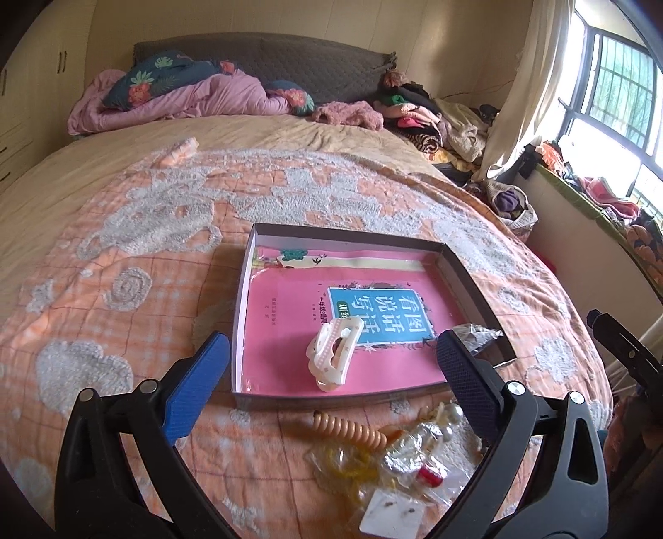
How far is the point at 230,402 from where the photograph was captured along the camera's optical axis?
0.181m

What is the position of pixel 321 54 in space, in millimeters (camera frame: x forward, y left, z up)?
(1435, 72, 1569)

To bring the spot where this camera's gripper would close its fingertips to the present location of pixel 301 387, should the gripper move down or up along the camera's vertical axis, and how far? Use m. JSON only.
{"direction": "down", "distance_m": 0.074}

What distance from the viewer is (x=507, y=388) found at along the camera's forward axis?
60mm

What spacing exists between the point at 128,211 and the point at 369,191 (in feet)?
1.709

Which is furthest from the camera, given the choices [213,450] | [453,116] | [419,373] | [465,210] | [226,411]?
[453,116]

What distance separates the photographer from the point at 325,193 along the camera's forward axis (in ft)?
1.714

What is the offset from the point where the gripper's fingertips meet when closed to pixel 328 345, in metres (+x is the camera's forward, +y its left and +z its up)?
(0.086, 0.002, -0.036)

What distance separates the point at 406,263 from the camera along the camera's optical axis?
0.384 m

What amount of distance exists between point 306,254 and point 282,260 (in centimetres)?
3.6

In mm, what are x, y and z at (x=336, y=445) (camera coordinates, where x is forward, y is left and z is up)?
(172, -5, -148)

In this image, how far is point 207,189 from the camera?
1.438ft

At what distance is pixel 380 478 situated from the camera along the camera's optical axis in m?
0.139

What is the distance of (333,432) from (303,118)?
145.8 centimetres

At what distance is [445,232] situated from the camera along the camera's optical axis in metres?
0.504

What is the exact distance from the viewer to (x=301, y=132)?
948mm

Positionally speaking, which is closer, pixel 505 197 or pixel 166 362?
pixel 166 362

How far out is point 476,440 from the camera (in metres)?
0.188

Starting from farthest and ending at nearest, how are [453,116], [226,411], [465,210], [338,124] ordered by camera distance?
[453,116]
[338,124]
[465,210]
[226,411]

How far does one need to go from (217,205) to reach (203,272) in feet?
0.540

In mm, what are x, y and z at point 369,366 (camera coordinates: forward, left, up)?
(236, -38, -101)

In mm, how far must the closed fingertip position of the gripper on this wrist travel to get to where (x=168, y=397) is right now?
88

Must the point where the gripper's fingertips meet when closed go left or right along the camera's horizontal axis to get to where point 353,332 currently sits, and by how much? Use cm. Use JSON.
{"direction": "right", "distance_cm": 2.1}

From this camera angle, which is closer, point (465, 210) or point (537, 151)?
point (465, 210)

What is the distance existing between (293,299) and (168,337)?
14.5cm

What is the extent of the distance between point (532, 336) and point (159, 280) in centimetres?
54.0

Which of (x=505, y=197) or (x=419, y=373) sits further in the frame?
(x=505, y=197)
